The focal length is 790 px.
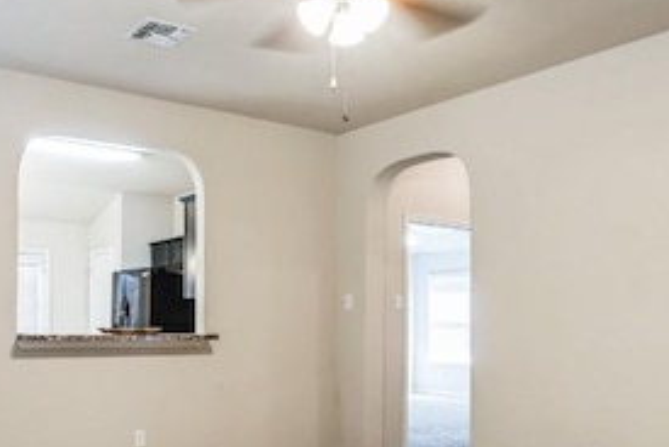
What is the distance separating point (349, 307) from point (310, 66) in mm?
1970

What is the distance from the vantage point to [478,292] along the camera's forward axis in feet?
16.2

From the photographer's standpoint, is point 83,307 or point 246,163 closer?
point 246,163

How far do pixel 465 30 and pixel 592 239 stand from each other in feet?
4.30

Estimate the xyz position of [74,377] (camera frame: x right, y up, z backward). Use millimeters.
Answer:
(-1564, -924, -4516)

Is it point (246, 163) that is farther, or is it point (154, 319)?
point (154, 319)

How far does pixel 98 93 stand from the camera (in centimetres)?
483

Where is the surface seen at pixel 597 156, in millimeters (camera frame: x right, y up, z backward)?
(1373, 330, -4469)

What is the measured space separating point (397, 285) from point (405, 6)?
2728mm

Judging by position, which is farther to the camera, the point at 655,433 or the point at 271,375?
the point at 271,375

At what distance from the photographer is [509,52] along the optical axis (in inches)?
174

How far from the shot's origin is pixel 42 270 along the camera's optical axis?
9142 mm

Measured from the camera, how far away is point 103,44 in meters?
4.12

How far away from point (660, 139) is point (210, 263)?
8.95 feet

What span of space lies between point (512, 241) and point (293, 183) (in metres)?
1.71

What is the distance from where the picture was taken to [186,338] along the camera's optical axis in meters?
5.04

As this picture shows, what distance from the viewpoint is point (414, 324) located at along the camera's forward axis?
1271 centimetres

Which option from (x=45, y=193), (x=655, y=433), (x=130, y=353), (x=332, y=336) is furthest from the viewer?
(x=45, y=193)

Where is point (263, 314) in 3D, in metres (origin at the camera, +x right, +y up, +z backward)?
(-0.51, -0.65, -5.50)

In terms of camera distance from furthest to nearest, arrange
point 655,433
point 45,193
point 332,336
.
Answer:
point 45,193, point 332,336, point 655,433

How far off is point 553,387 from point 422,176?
98.7 inches

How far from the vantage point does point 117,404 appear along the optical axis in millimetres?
4689

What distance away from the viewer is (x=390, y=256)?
6016 mm
